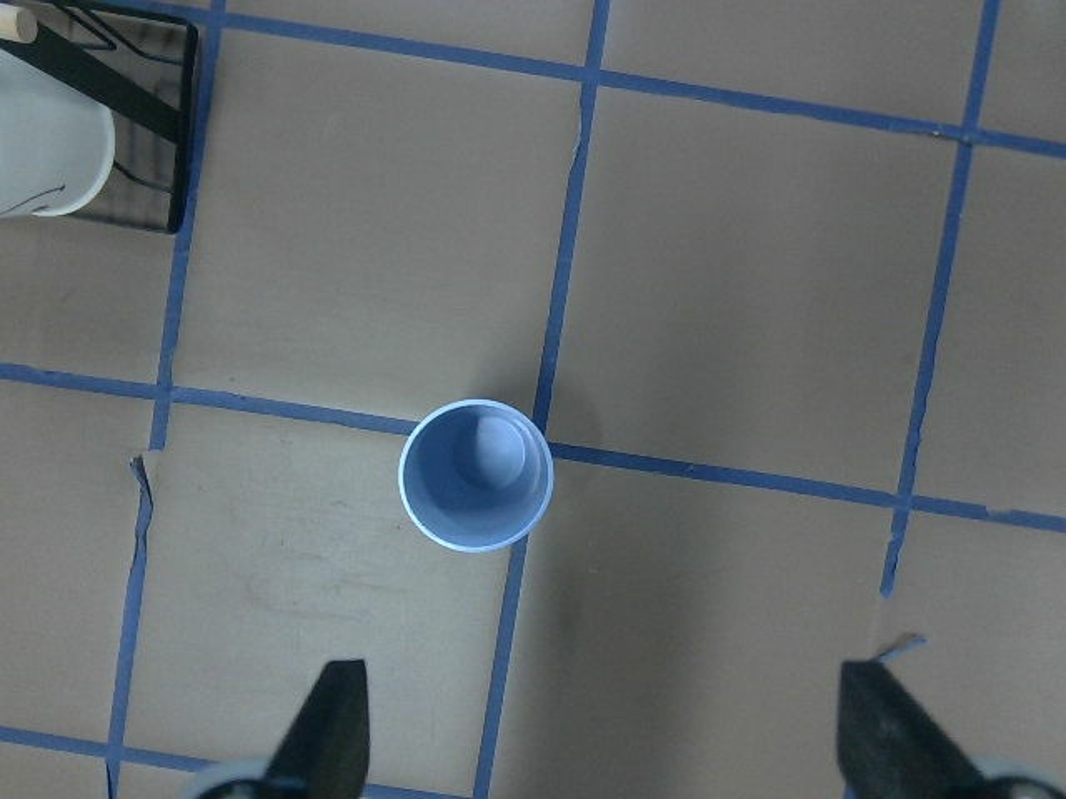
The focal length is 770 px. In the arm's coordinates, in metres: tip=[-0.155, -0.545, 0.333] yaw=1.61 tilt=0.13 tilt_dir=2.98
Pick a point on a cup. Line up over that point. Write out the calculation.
Cup: pixel (475, 461)
Spot straight below the gripper: (549, 500)
Error right in the image ~ -0.046 m
Error up in the image ~ 0.026 m
Image right, in the arm's axes = (cos(yaw), sin(yaw)) = (cos(1.61), sin(1.61)) = (-0.039, 0.999)
Image up, in the arm's axes = (-sin(yaw), cos(yaw)) = (-0.999, -0.039)
Move = error right * image right + error up * image up = -0.046 * (-0.039, 0.999) + 0.026 * (-0.999, -0.039) = (-0.024, -0.047) m
Goal = tip + move = (-0.155, -0.545) + (-0.024, -0.047) = (-0.179, -0.592) m
Distance to move = sqrt((-0.024)**2 + (-0.047)**2) = 0.053 m
Lined up before the move (within 0.02 m)? 0.053 >= 0.02, so no
